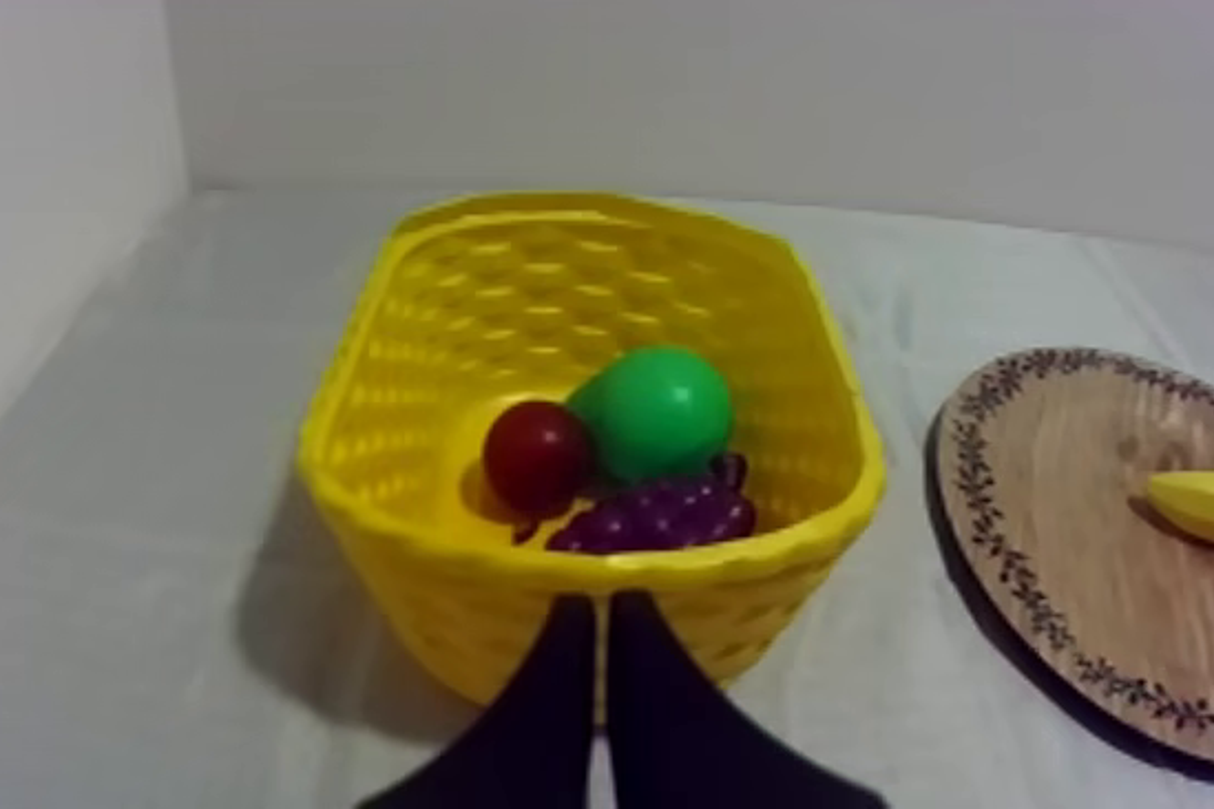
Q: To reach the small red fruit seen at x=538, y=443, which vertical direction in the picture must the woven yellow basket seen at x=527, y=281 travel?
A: down
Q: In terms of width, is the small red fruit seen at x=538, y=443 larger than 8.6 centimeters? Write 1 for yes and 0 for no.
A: 0
